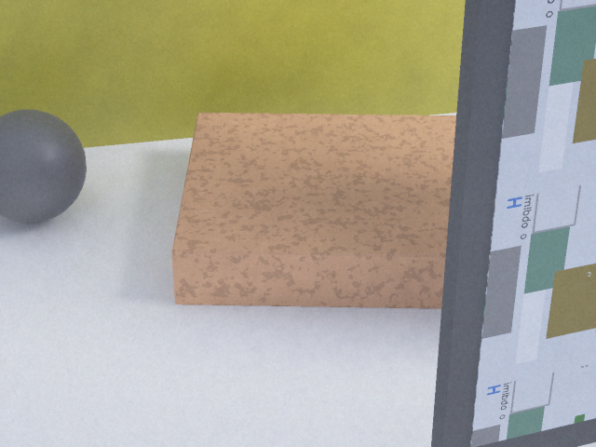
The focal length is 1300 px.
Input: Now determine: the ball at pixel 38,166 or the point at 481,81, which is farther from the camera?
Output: the ball at pixel 38,166
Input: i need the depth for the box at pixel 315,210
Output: roughly 61.2 centimeters
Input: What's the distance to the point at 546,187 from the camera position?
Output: roughly 34.0 centimeters
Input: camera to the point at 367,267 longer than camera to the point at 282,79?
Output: no
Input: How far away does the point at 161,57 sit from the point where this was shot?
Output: roughly 69.8 centimeters
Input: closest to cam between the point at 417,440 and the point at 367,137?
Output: the point at 417,440
